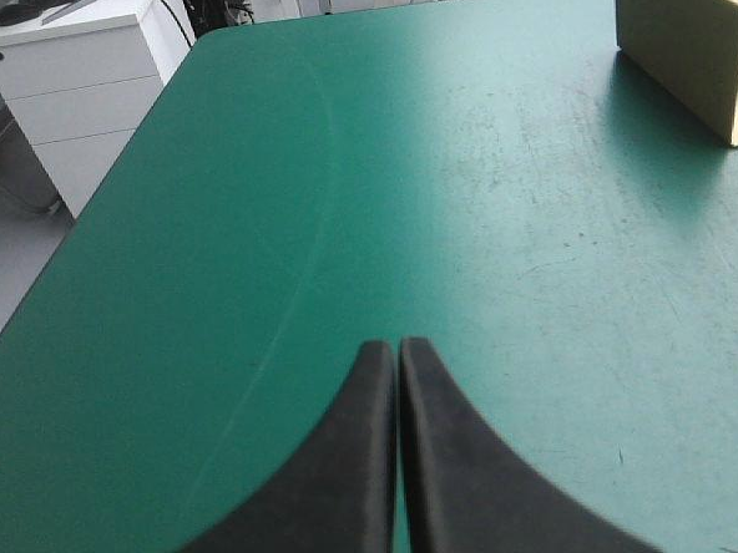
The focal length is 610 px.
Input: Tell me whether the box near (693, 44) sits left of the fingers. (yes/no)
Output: No.
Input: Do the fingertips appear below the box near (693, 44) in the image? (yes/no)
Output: Yes.
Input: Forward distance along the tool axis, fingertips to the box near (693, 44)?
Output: 0.362 m.
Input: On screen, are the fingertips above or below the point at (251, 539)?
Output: Above.
